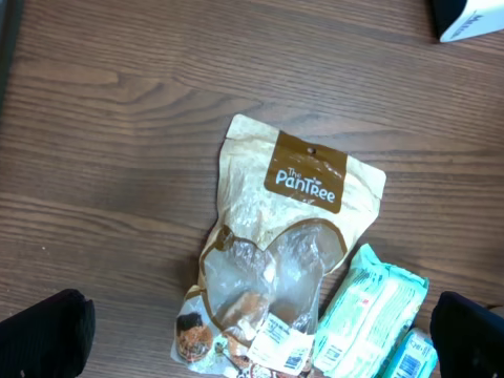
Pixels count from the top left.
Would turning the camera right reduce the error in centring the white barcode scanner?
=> yes
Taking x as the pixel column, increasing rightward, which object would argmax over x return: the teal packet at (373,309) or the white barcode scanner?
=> the white barcode scanner
